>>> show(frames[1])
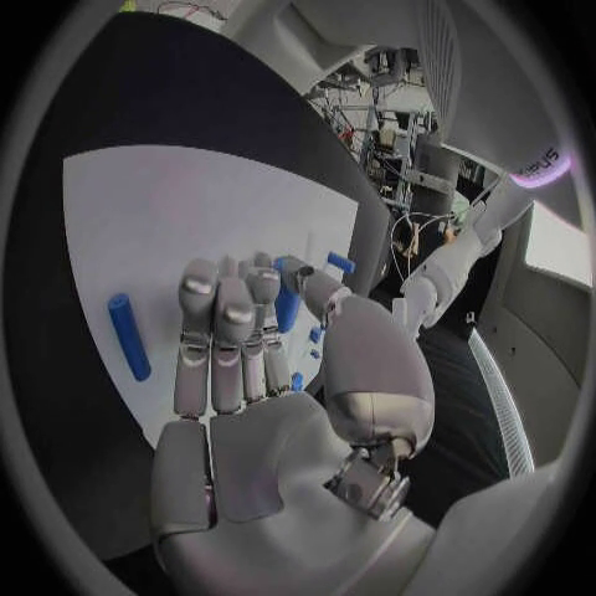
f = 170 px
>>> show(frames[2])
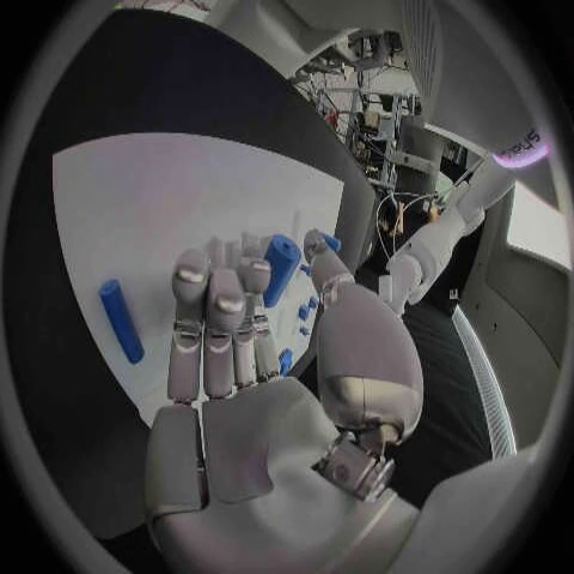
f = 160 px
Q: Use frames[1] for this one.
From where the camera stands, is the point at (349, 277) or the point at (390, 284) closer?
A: The point at (349, 277).
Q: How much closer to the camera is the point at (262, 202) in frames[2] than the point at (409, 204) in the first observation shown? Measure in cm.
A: 86.9cm.
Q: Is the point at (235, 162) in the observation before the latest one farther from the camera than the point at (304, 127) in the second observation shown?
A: No.
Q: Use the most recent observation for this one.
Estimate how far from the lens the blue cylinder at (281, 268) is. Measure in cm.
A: 15.5cm.
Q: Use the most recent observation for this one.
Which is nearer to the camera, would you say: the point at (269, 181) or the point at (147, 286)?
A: The point at (147, 286).
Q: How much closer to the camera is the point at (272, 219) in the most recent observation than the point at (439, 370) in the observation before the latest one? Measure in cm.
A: 111.0cm.
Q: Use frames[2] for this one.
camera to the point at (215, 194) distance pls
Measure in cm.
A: 11.0cm.
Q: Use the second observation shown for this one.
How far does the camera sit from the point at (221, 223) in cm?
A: 12.4cm.
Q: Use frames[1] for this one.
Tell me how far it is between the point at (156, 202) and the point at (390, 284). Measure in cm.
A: 301.3cm.
